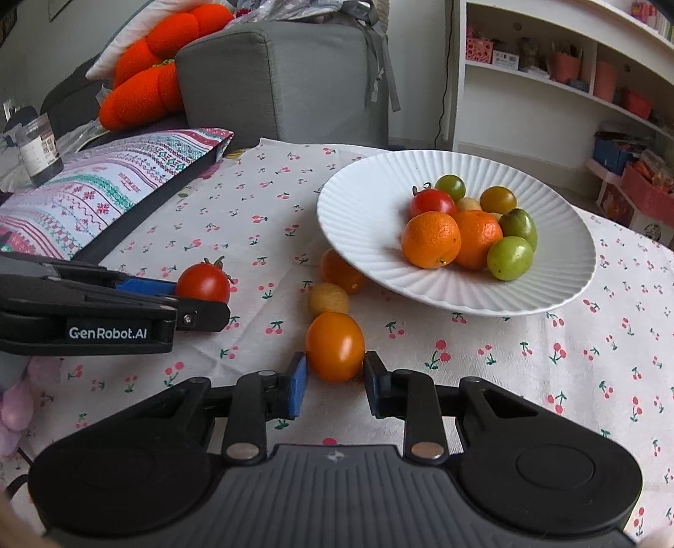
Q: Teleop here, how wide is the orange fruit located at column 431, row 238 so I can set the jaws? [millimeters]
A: That'd be about 37 millimeters.
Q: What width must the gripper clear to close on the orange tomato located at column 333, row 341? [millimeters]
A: About 29 millimeters.
